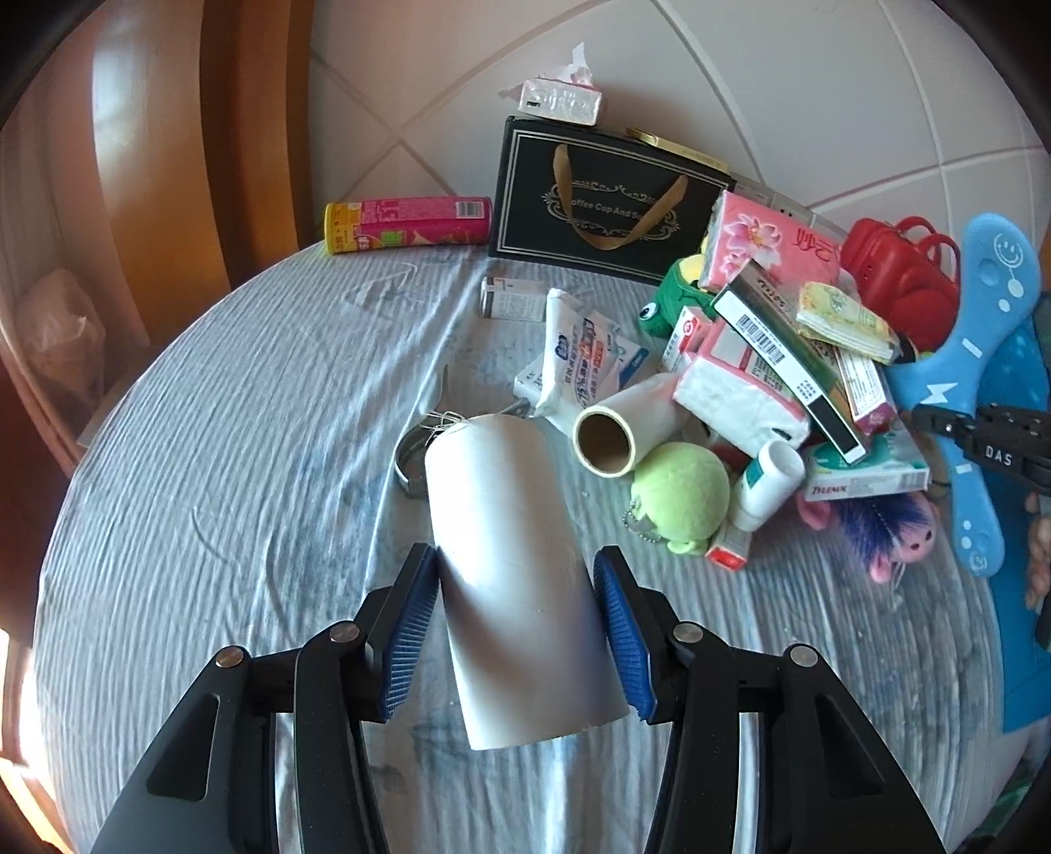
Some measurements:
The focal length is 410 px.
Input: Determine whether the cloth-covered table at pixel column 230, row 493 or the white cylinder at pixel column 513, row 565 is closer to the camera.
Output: Depth-wise, of the cloth-covered table at pixel column 230, row 493 and the white cylinder at pixel column 513, row 565, the nearer is the white cylinder.
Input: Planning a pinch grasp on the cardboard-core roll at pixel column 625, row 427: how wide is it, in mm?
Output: The real-world width of the cardboard-core roll at pixel column 625, row 427 is close to 43mm.
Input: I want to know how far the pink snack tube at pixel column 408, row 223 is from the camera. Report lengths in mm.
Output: Looking through the camera, the pink snack tube at pixel column 408, row 223 is about 422mm away.
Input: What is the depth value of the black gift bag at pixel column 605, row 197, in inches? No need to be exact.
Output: The z-distance from the camera to the black gift bag at pixel column 605, row 197 is 16in.
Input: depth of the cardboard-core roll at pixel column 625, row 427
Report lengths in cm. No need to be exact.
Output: The cardboard-core roll at pixel column 625, row 427 appears at a camera distance of 23cm.
